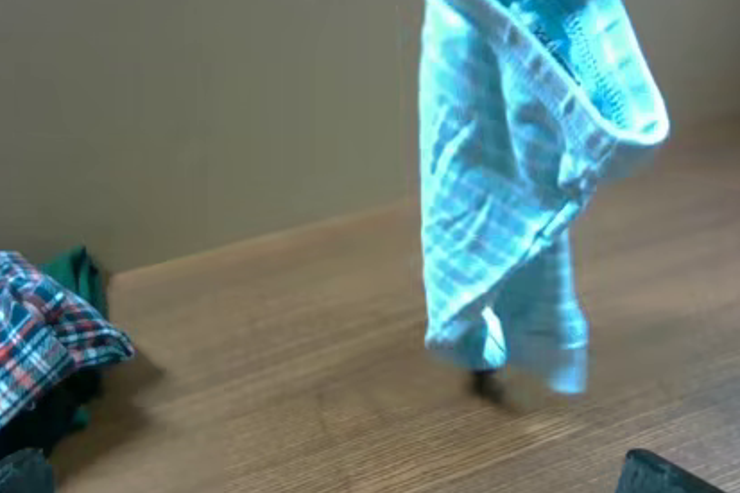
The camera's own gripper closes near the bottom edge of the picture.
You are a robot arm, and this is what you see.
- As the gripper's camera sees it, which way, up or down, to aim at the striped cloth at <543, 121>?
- Up
